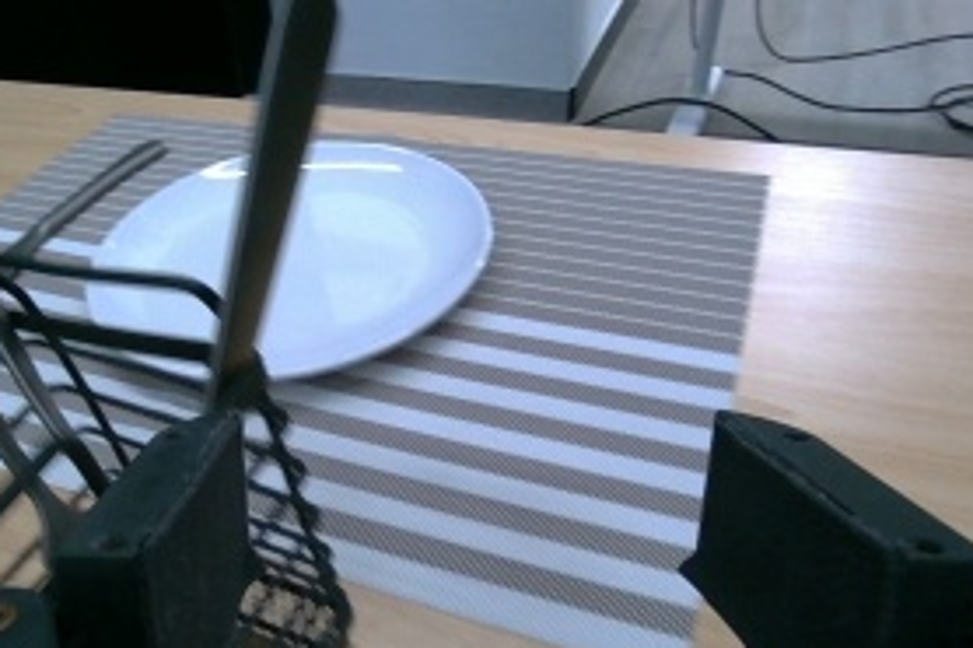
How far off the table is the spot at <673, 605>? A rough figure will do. about 0 centimetres
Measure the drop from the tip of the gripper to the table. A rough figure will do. about 14 centimetres
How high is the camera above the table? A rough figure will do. about 22 centimetres
